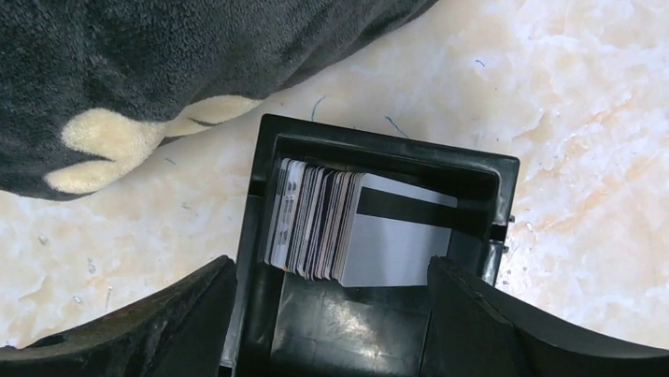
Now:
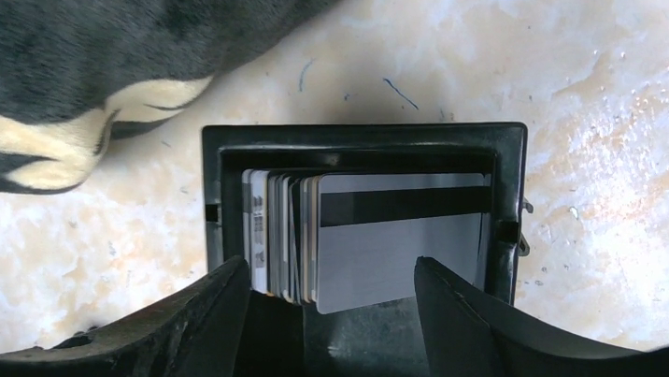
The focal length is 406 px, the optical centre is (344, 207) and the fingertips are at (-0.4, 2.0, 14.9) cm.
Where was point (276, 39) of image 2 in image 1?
[309, 76]
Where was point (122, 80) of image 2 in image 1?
[212, 92]
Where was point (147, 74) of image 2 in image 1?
[233, 89]
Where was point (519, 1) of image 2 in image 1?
[489, 69]
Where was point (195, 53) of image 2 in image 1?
[281, 77]
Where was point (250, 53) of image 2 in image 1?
[289, 85]
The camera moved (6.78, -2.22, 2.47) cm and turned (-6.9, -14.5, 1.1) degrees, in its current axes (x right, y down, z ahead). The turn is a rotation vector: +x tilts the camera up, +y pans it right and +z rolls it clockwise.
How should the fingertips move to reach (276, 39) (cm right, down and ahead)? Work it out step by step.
Same point in image 1: (309, 76)
Lens distortion: small
With the camera's turn undone = (309, 76) rotated by (6.9, 14.5, -1.1) degrees = (410, 17)
Parallax in x = 410 − 276 = 134 px
Pixels from centre = 410 − 344 = 66 px
Depth = (focal length × move right − pixels from centre × move ahead) ÷ parallax = (406 × 6.78 − 66 × 2.47) ÷ 134 = (2752.68 − 163.02) ÷ 134 = 2589.66 ÷ 134 = 19.3 cm
Right of the camera = (x − centre x) × depth ÷ focal length = (276 − 344) × 19.3 ÷ 406 = -3.2 cm
Down from the camera = (y − centre y) × depth ÷ focal length = (39 − 207) × 19.3 ÷ 406 = -8.0 cm
From the fingertips = (right, down, depth) − fingertips = (-3.2, -8.0, 19.3) − (-0.4, 2.0, 14.9) = (-2.8, -10.0, 4.4) cm
Between the fingers? no
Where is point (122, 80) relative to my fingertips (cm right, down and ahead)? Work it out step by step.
Same point in image 1: (212, 92)
Lens distortion: small
With the camera's turn undone = (212, 92) rotated by (6.9, 14.5, -1.1) degrees = (314, 46)
Parallax in x = 314 − 122 = 192 px
Pixels from centre = 314 − 344 = -30 px
Depth = (focal length × move right − pixels from centre × move ahead) ÷ parallax = (406 × 6.78 − (-30) × 2.47) ÷ 192 = (2752.68 − (-74.1)) ÷ 192 = 2826.78 ÷ 192 = 14.7 cm
Right of the camera = (x − centre x) × depth ÷ focal length = (122 − 344) × 14.7 ÷ 406 = -8.0 cm
Down from the camera = (y − centre y) × depth ÷ focal length = (80 − 207) × 14.7 ÷ 406 = -4.6 cm
From the fingertips = (right, down, depth) − fingertips = (-8.0, -4.6, 14.7) − (-0.4, 2.0, 14.9) = (-7.6, -6.6, -0.2) cm
Between the fingers? no
